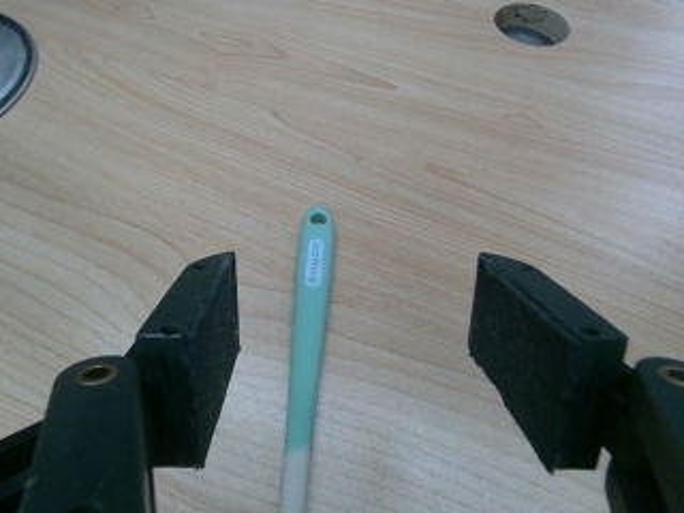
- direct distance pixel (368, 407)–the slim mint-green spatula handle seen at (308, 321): 4.0 centimeters
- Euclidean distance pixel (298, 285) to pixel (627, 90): 23.7 centimeters
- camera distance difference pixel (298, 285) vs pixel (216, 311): 11.1 centimeters
